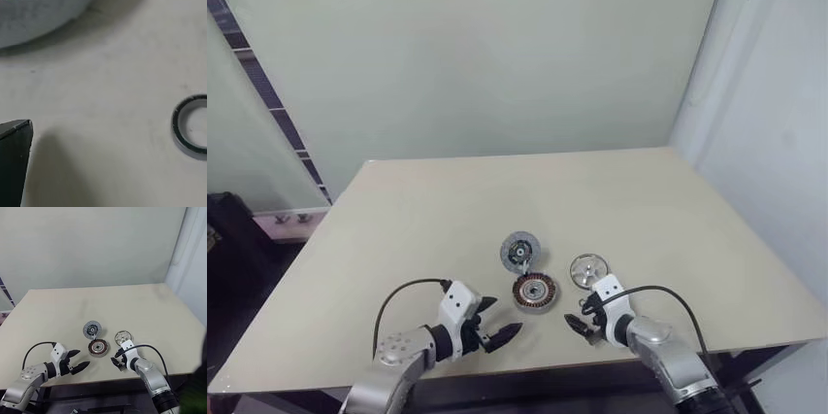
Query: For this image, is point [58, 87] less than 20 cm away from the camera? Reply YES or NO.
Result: YES
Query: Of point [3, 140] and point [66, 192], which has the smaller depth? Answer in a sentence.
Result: Of point [3, 140] and point [66, 192], the lower depth value goes to point [3, 140].
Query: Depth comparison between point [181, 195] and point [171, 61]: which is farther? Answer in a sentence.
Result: Comparing how far point [181, 195] and point [171, 61] are from the camera, the farther is point [171, 61].
